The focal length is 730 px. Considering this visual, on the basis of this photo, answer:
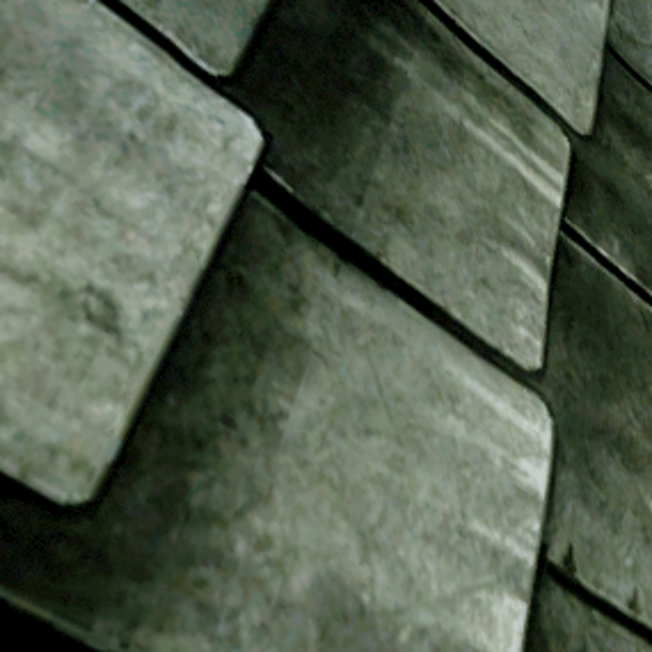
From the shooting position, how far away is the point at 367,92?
1374 millimetres

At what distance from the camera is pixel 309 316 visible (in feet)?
3.81

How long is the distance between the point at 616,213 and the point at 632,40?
2.14 ft

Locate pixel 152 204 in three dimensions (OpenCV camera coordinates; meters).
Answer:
(-0.25, -0.18, 1.01)

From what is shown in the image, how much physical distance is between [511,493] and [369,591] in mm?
354

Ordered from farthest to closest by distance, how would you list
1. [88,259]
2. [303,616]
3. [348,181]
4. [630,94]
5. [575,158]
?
1. [630,94]
2. [575,158]
3. [348,181]
4. [303,616]
5. [88,259]

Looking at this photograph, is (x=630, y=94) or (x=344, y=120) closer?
(x=344, y=120)

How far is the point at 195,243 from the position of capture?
105cm

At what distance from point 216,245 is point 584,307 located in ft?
2.96

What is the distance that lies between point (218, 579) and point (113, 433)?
0.76 ft

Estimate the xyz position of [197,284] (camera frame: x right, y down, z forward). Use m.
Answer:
(-0.19, -0.06, 1.04)

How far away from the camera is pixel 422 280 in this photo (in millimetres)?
1337

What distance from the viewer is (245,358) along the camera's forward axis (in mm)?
1072

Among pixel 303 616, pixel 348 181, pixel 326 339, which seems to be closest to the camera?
pixel 303 616

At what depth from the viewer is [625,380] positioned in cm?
165

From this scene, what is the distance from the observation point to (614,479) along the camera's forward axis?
1543 mm

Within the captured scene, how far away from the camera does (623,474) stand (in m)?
1.56

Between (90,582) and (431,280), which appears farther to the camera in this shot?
(431,280)

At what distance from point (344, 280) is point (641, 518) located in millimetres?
794

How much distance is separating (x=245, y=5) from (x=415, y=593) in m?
1.00

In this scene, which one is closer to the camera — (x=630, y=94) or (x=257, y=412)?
(x=257, y=412)

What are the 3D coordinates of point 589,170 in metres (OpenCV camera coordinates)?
(0.60, -0.38, 1.79)

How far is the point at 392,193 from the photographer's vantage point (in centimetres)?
135
